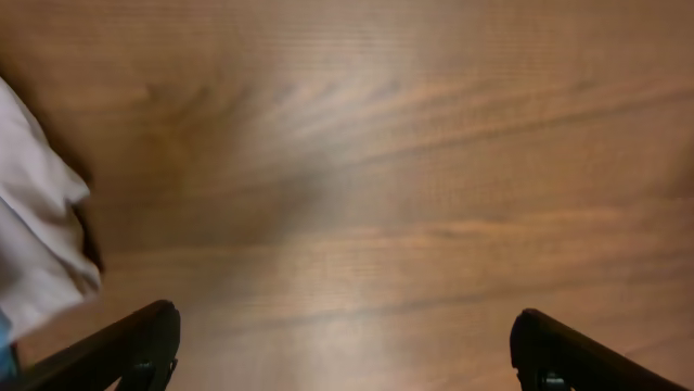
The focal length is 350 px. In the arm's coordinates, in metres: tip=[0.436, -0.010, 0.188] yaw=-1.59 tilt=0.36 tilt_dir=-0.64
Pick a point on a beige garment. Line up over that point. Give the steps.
Beige garment: at (49, 276)
Going straight down, the gripper lands at: (295, 198)
Error right in the image ~ -0.157 m
Error up in the image ~ -0.040 m
Image right, in the arm's axes = (cos(yaw), sin(yaw)) = (cos(-1.59), sin(-1.59)) = (-0.019, -1.000)
Image up, in the arm's axes = (-sin(yaw), cos(yaw)) = (1.000, -0.019)
Move = error right * image right + error up * image up = -0.157 * (-0.019, -1.000) + (-0.040) * (1.000, -0.019) = (-0.037, 0.158) m
Goal = tip + move = (0.436, -0.010) + (-0.037, 0.158) = (0.399, 0.148) m
Length of the move = sqrt((-0.037)**2 + 0.158**2) = 0.162 m
Lined up already (within 0.02 m)? 0.162 >= 0.02, so no
